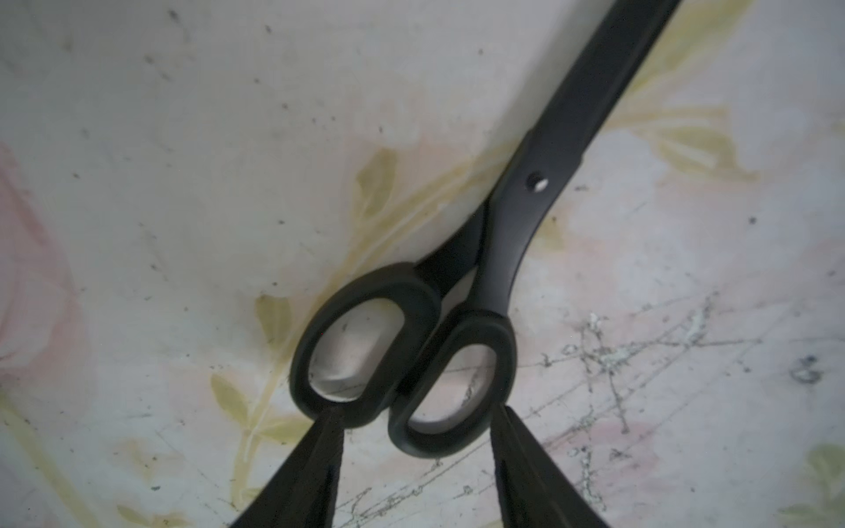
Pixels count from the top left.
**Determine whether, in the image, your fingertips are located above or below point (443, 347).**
below

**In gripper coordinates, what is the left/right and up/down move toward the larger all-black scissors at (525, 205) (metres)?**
0.028 metres right, 0.064 metres up

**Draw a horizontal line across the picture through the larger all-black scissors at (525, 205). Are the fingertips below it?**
yes

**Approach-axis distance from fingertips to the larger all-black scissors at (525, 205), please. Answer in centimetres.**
1.3 centimetres

